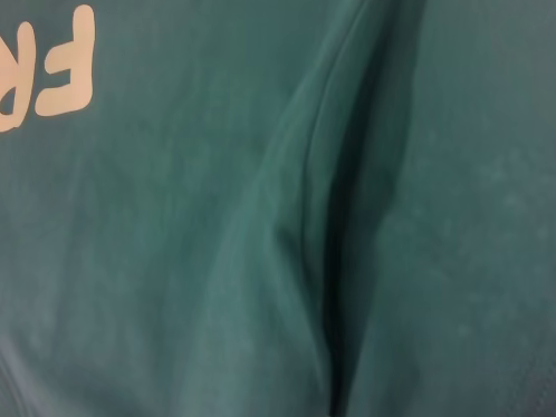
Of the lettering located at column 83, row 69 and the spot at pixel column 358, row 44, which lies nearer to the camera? spot at pixel column 358, row 44
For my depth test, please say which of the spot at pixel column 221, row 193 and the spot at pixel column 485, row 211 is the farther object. spot at pixel column 221, row 193
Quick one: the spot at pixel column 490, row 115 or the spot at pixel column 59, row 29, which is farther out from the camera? spot at pixel column 59, row 29
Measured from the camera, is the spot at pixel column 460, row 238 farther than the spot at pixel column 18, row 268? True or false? false
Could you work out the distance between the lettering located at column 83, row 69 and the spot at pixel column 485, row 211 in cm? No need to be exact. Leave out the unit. 18
